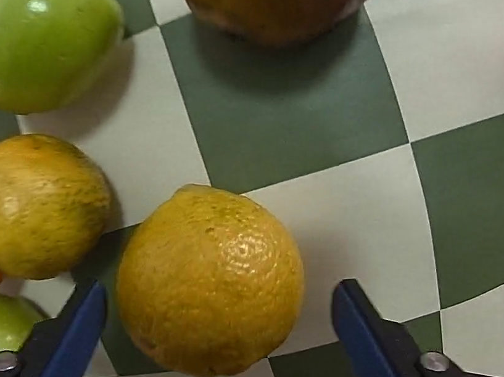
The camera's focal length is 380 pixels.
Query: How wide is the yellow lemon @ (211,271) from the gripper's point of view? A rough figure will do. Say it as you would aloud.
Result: Two inches
